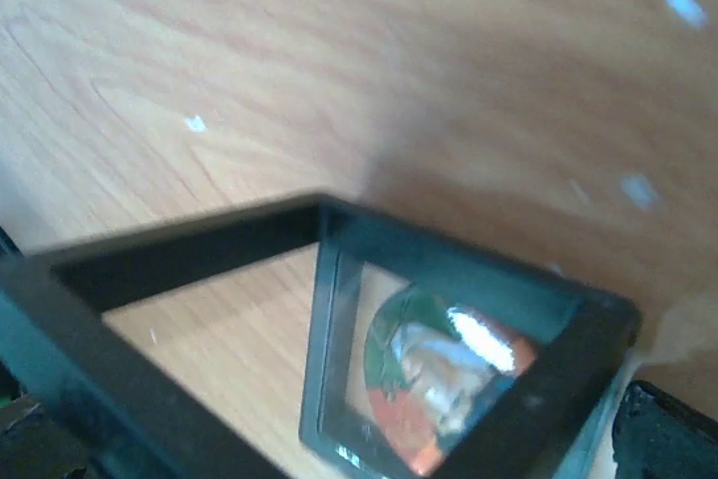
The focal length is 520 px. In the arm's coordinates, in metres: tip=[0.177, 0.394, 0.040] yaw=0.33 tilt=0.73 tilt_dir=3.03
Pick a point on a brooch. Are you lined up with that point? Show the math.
Brooch: pixel (445, 372)
Where the gripper would land if lowered vertically: (442, 347)
Gap right in the image ≈ 0.001 m
Gap up in the image ≈ -0.006 m
Image right, in the arm's axes = (cos(yaw), sin(yaw)) = (cos(0.33), sin(0.33)) = (0.946, 0.324)
Image up, in the arm's axes = (-sin(yaw), cos(yaw)) = (-0.324, 0.946)
Move = gap right × image right + gap up × image up = 0.001 × (0.946, 0.324) + (-0.006) × (-0.324, 0.946) = (0.003, -0.005) m
New position = tip + move = (0.177, 0.394) + (0.003, -0.005) = (0.180, 0.389) m
Distance to move = √(0.003² + (-0.005)²) = 0.006 m
Lined up (within 0.02 m)? 0.006 < 0.02, so yes
